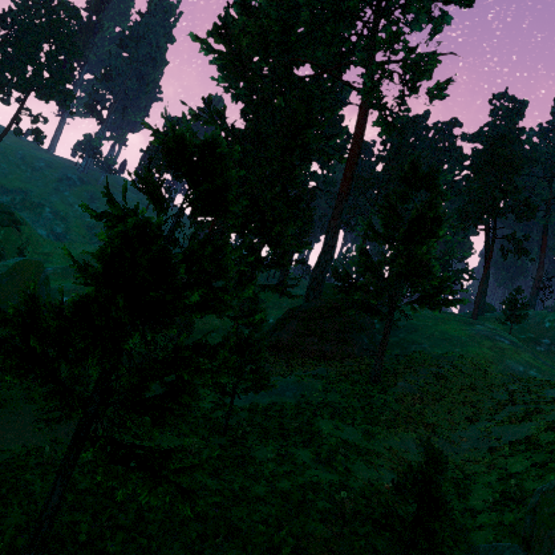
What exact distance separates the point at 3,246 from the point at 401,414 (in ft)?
185

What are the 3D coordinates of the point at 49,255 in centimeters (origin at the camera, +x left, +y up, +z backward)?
(3454, 355, -6334)

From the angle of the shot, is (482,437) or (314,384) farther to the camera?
(314,384)

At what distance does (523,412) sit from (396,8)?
122 feet

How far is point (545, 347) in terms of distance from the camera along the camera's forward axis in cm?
5158

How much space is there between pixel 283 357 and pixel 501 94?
57.7 meters

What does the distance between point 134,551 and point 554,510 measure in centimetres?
1080

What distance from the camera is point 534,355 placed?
40892 millimetres

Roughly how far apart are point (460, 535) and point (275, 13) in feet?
138

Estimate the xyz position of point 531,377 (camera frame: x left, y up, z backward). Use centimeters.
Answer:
(-1941, -739, -3457)

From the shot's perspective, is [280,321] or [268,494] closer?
[268,494]

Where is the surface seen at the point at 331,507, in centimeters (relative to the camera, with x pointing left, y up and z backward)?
(-166, -714, -1463)

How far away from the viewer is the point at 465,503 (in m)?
18.2

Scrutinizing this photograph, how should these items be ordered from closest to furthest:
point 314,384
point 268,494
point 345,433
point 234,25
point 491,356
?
point 268,494, point 345,433, point 314,384, point 491,356, point 234,25

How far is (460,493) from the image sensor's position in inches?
743

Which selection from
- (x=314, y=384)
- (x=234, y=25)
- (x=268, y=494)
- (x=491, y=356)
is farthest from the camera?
(x=234, y=25)

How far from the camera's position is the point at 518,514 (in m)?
15.5

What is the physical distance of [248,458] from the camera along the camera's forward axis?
18.1 metres

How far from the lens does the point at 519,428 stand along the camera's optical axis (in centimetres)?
2304

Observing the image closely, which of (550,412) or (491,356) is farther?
(491,356)

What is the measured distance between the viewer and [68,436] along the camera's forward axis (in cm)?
2051

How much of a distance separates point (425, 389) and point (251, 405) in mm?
11987

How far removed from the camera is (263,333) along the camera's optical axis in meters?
41.6
